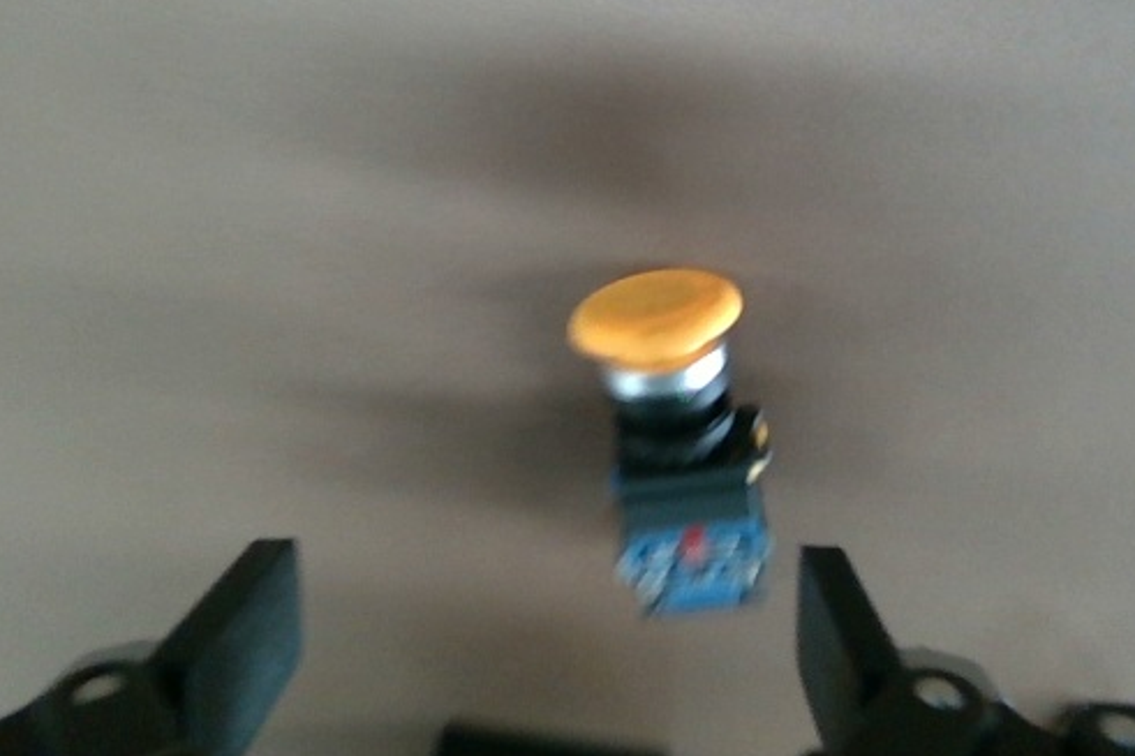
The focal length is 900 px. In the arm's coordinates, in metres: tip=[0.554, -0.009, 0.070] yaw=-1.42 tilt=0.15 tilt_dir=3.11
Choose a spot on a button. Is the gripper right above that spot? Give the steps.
Button: pixel (669, 428)
Going straight down, the gripper lands at: (579, 403)
Offset right in the image ≈ 0.022 m
Offset up in the image ≈ 0.006 m (measured parallel to the ground, though from here the point appears below the landing spot)
Image right, in the arm's axes = (cos(yaw), sin(yaw)) = (cos(-1.42), sin(-1.42)) = (0.150, -0.989)
Image up, in the arm's axes = (-sin(yaw), cos(yaw)) = (0.989, 0.150)
Move = offset right × image right + offset up × image up = 0.022 × (0.150, -0.989) + 0.006 × (0.989, 0.150) = (0.009, -0.021) m
Target = tip + move = (0.554, -0.009) + (0.009, -0.021) = (0.563, -0.030) m
Distance to move = √(0.009² + (-0.021)²) = 0.023 m
Lined up (within 0.02 m)? 0.023 ≥ 0.02, so no
